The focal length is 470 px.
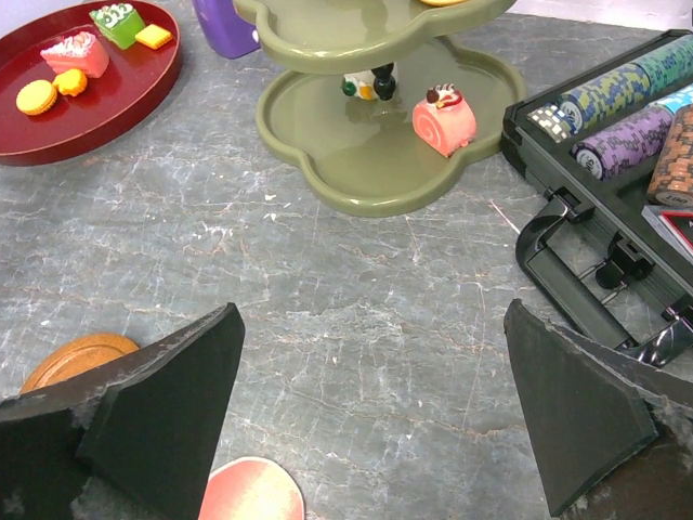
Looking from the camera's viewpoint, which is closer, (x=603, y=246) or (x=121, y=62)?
(x=603, y=246)

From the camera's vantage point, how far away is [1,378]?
1.335 ft

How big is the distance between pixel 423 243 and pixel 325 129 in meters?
0.18

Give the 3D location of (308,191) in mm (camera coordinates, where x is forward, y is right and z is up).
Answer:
(458, -36, 67)

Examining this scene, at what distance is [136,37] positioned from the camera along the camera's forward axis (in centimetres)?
64.4

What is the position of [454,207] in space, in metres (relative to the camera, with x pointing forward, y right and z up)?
(0.415, 0.097, 0.047)

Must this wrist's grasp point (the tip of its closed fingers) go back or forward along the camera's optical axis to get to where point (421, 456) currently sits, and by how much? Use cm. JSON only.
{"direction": "forward", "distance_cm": 16.3}

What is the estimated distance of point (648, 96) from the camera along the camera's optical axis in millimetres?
378

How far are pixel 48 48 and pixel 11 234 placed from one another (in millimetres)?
331

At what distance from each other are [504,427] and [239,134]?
39.5 centimetres

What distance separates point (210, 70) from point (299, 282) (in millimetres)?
343

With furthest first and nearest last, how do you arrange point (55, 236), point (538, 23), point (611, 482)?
point (538, 23), point (55, 236), point (611, 482)

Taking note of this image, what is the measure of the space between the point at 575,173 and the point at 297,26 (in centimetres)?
23.9

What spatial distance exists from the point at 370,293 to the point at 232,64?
37.8cm

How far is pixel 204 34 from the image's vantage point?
60.3 centimetres

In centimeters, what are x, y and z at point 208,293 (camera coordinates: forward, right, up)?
(41.5, -11.9, -2.9)

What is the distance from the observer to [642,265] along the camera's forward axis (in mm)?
306

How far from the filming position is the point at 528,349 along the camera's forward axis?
4.91 inches

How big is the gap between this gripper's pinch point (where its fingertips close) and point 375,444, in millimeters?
205

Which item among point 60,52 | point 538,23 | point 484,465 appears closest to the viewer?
point 484,465

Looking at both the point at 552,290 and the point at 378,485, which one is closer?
the point at 378,485

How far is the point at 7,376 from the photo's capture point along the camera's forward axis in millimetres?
407

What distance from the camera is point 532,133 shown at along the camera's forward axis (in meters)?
0.38

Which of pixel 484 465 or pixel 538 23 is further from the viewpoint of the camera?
pixel 538 23

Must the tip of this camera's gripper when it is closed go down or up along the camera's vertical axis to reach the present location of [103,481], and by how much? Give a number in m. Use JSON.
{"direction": "down", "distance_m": 0.018}

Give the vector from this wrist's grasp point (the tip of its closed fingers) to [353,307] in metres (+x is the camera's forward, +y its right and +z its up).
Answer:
(0.232, -0.002, -0.021)

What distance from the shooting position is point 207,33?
592 mm
